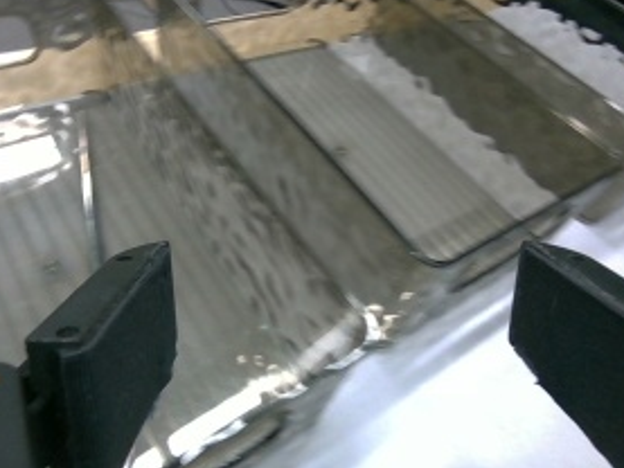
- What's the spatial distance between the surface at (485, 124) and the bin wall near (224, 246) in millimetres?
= 191
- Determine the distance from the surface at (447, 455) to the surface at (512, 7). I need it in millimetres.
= 438
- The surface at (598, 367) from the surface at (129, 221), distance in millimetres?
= 235
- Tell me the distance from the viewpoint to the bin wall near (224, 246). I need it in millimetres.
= 244
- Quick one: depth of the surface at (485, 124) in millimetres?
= 320
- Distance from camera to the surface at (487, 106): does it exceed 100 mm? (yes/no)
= yes
